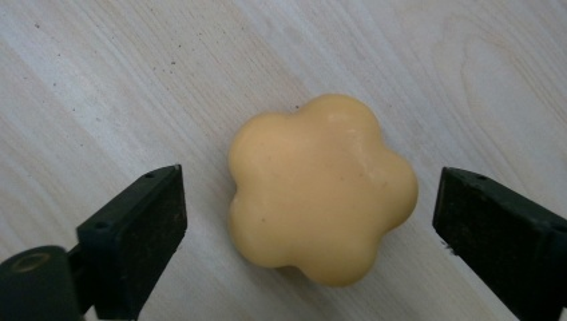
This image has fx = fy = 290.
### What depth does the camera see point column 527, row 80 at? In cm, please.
12.9

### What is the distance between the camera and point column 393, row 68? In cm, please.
12.6

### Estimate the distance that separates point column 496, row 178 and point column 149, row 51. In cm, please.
16.2

